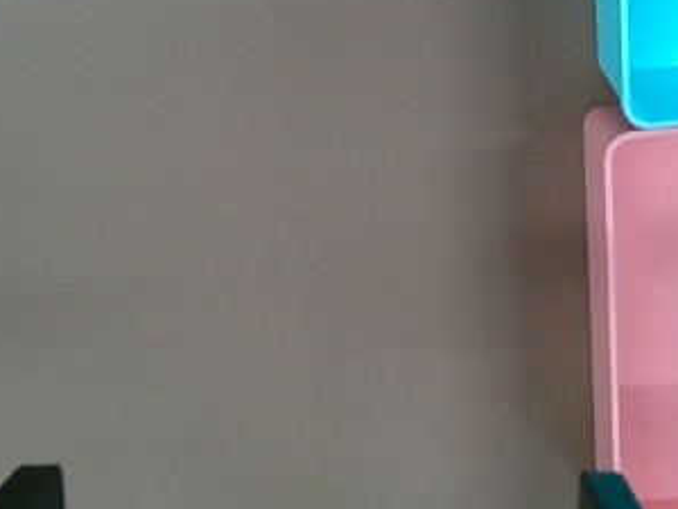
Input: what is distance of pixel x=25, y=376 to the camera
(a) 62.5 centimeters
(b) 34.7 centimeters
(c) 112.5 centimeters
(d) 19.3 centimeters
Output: (a)
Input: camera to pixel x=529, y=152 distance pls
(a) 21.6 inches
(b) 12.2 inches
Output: (a)
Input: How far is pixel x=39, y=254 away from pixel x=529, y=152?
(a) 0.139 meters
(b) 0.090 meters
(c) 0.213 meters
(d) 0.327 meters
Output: (d)
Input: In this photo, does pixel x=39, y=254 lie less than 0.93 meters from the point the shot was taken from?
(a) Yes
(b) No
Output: (a)
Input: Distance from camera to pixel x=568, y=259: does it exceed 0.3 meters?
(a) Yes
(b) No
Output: (a)
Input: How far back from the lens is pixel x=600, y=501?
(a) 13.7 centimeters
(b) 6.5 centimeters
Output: (a)
